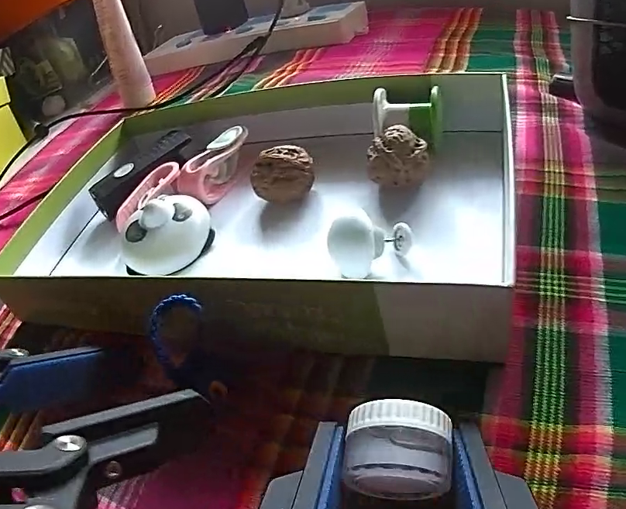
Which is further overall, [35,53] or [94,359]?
[35,53]

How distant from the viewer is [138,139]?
1.002 feet

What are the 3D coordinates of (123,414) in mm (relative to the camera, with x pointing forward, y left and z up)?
(114, 51, -40)

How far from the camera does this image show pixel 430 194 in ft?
0.672

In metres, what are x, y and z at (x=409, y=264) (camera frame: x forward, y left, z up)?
(0.178, -0.036, -0.004)

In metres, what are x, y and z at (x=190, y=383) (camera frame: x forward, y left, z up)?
(0.148, 0.041, -0.041)

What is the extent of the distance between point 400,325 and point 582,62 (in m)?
0.183

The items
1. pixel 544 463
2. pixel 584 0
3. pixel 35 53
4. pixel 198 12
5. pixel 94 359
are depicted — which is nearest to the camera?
pixel 544 463

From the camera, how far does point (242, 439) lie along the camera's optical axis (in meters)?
0.142

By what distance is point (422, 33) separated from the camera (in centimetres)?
39.8

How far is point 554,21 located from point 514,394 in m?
0.415

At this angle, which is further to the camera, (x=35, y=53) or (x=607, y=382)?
(x=35, y=53)

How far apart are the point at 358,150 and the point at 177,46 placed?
35.3cm

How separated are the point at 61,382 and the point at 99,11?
36.6 centimetres

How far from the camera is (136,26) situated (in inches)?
24.27

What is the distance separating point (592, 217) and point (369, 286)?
0.113m

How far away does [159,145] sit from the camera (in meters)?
0.269

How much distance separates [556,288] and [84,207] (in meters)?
0.259

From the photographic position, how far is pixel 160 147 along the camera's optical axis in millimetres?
268

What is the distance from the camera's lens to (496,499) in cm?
7.7

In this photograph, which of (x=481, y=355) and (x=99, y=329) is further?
(x=99, y=329)

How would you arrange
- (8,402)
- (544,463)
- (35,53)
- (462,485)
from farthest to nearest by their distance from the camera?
(35,53) > (8,402) > (544,463) > (462,485)

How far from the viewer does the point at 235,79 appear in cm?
40.1
